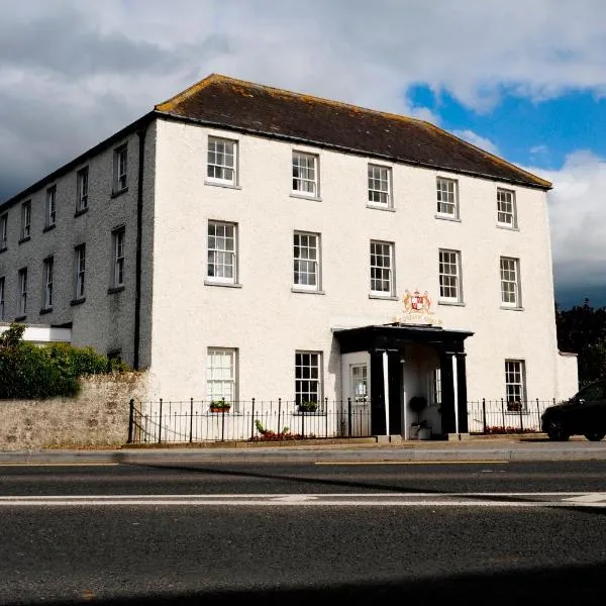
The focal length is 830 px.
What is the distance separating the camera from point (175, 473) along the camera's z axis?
12.2 m

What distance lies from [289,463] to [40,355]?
8.31 metres

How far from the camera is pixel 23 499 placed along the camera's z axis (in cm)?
838

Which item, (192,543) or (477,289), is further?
(477,289)

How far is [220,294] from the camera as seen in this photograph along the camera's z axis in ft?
77.9

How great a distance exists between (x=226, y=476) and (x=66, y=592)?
6938mm

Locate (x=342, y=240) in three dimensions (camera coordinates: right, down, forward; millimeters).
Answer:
(1269, -1975, 26297)

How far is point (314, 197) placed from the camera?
85.1 feet

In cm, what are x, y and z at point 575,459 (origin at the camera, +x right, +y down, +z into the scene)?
(504, 289, 1532)

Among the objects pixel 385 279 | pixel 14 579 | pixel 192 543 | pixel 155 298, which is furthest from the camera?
pixel 385 279

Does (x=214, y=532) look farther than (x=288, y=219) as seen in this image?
No

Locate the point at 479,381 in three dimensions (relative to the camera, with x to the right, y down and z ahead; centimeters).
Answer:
(597, 265, 2802)

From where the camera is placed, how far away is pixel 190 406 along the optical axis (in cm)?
2272

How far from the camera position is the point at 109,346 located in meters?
24.7

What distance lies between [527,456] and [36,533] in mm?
11598

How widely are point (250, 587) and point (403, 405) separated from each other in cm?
2225

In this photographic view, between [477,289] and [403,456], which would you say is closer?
[403,456]

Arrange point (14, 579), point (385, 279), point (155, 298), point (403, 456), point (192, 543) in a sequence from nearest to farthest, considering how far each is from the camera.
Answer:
point (14, 579)
point (192, 543)
point (403, 456)
point (155, 298)
point (385, 279)

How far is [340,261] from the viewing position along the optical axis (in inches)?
1028

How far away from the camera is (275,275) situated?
24.8 meters

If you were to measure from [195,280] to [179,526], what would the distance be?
17.1m

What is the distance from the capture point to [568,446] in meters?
18.0

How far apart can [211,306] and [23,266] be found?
10879 mm
